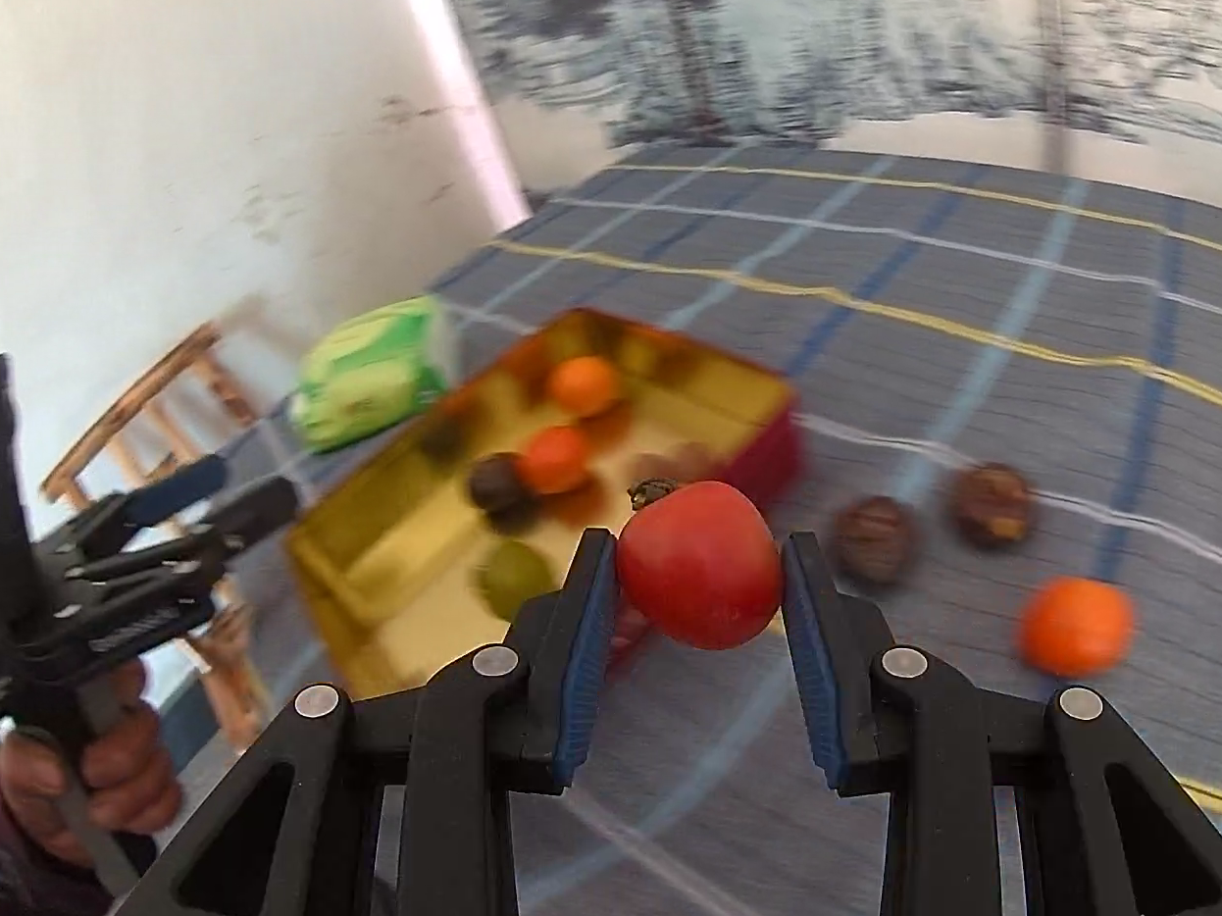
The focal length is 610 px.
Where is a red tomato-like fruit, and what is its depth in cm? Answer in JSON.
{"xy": [695, 554], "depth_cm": 10.9}
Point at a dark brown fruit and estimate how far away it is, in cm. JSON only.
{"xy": [990, 496], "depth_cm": 23.2}
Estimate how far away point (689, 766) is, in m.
0.196
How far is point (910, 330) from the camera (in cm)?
36.5
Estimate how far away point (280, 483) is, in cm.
19.1
